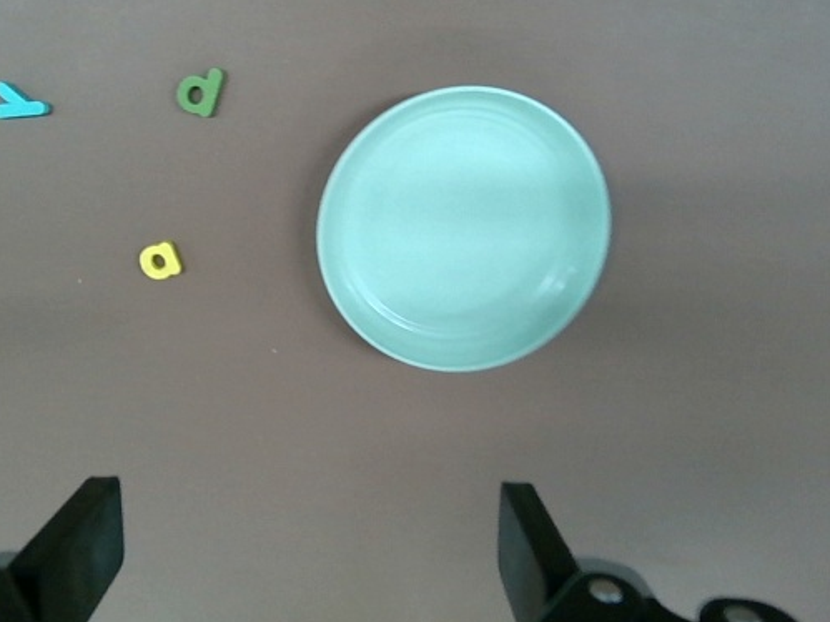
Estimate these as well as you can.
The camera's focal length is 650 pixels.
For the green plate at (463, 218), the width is 198 mm.
